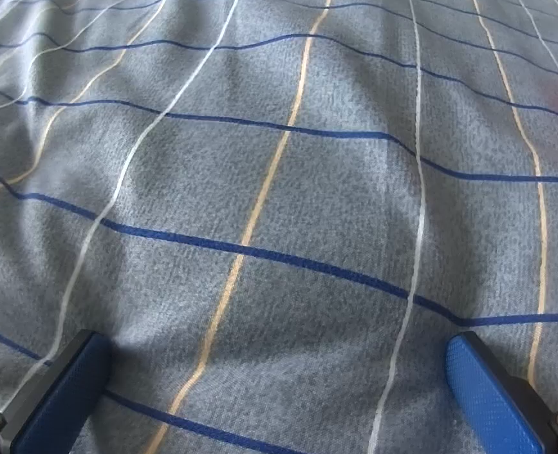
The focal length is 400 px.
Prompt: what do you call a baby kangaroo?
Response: a joey

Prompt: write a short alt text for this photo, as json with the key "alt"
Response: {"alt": "grey fabric with blue, white and orange lines, seen between two gripper fingers with blue pads"}

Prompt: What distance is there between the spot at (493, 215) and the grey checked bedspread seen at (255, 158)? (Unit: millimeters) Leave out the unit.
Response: 78

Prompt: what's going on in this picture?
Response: a gripper with two blue-padded fingers is held over a rumpled grey cloth with a checked pattern of coloured lines.

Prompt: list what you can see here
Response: checked grey cloth, two gripper fingers

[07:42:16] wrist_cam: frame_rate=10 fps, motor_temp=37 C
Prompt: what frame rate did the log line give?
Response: 10 fps

